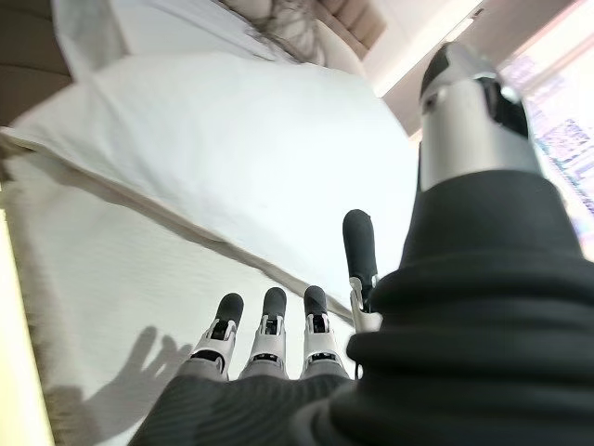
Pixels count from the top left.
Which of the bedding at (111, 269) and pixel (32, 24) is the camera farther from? pixel (32, 24)
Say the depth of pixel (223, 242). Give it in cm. 40.5 cm
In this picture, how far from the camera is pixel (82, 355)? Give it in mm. 336 mm
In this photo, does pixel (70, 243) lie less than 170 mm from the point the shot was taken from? no
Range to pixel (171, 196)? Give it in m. 0.395 m
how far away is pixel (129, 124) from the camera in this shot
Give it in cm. 40.0 cm
